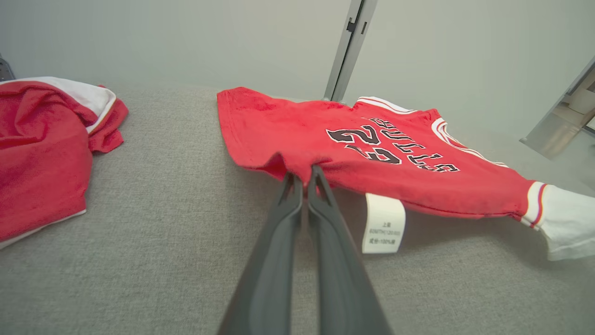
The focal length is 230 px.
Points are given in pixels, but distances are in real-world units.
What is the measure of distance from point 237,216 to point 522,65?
1.23 metres

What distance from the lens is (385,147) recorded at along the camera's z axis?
32.2 cm

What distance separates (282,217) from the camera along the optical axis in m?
0.08

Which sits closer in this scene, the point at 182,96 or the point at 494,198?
the point at 494,198

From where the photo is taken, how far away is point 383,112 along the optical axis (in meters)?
0.42

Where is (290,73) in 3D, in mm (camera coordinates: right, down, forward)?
(-22, -295, 759)

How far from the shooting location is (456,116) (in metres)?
0.96

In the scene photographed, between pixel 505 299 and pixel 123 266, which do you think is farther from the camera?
pixel 505 299

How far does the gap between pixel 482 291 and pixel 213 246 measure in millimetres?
242

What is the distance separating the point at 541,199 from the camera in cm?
23.7

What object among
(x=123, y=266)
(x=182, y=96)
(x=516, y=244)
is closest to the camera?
(x=123, y=266)

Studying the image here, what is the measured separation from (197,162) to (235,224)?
0.09 m

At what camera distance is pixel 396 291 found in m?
0.18

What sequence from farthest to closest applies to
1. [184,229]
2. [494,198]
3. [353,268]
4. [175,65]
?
[175,65]
[494,198]
[184,229]
[353,268]

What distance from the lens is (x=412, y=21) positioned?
704mm

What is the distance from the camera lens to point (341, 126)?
1.091 feet

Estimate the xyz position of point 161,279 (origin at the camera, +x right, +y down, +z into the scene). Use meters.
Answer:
(-0.093, 0.081, 0.153)

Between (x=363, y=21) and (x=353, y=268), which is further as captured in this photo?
(x=363, y=21)

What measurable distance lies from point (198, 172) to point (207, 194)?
3.0 centimetres

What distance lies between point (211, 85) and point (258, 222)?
66.4 centimetres

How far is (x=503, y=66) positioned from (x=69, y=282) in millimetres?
1267

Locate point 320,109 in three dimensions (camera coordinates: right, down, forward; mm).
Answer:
(37, -83, 365)

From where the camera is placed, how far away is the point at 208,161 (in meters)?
0.24
